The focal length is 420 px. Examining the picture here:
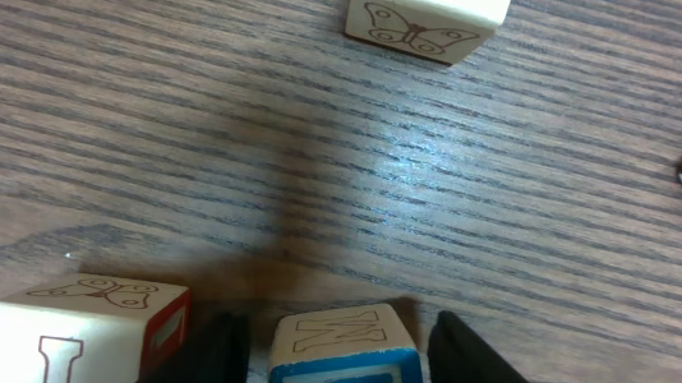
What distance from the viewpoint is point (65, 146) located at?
106 millimetres

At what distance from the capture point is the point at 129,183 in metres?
0.107

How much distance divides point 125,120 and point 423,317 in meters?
0.094

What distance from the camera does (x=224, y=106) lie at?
0.354 feet

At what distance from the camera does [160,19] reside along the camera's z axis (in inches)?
4.21

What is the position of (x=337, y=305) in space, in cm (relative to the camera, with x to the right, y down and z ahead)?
(-0.1, 3.0, 10.9)

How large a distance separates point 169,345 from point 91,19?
8.6 cm

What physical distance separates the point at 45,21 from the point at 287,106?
0.224ft

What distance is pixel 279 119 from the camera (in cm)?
10.8

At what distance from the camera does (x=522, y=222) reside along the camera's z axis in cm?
11.2

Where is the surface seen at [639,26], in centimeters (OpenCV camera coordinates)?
(8.0, -4.5, 11.3)

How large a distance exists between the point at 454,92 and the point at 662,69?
5.7cm

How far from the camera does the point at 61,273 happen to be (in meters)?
0.106

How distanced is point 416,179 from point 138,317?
72 millimetres

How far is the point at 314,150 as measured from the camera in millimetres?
109

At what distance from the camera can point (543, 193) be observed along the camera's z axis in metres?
0.112

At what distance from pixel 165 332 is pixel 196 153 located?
1.76 inches

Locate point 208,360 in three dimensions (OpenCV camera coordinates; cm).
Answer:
(-2.5, 3.2, 7.7)
